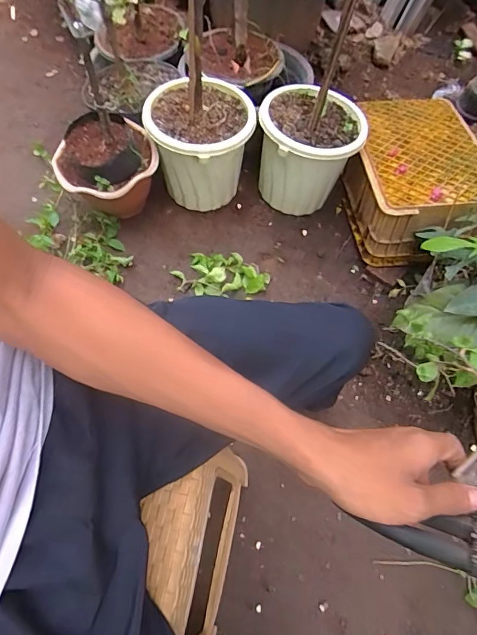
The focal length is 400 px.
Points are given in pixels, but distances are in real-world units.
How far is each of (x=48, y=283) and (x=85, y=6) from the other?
95.9cm

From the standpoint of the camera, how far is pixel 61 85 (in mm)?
1390

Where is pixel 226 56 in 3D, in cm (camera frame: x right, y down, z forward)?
(-3.4, -75.9, 116.6)

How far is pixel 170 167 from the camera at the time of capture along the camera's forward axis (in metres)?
1.002

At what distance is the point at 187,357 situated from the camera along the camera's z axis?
0.272 m

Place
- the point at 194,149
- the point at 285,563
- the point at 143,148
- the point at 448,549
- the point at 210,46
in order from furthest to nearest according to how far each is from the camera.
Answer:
the point at 210,46 > the point at 143,148 > the point at 194,149 > the point at 285,563 > the point at 448,549

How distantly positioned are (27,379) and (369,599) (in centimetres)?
76.0

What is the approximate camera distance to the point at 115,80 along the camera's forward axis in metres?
1.103

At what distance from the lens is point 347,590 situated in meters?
0.743

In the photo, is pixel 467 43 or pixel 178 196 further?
pixel 467 43

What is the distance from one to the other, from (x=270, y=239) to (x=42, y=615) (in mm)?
974

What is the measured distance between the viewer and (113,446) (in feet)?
1.040

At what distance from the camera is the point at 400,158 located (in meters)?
1.016

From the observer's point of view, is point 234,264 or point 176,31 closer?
point 234,264

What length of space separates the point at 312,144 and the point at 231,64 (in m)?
0.417

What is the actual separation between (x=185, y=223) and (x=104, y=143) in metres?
0.278

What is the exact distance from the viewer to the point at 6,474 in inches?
10.06

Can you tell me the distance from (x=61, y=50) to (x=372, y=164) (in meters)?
1.214

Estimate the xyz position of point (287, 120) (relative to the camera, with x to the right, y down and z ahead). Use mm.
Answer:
(122, -490, 994)

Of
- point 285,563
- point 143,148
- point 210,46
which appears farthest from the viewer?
point 210,46

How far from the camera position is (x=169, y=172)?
102.0 centimetres

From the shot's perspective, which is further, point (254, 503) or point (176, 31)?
point (176, 31)

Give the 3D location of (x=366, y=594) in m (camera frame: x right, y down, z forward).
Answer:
(0.236, 0.512, 0.741)
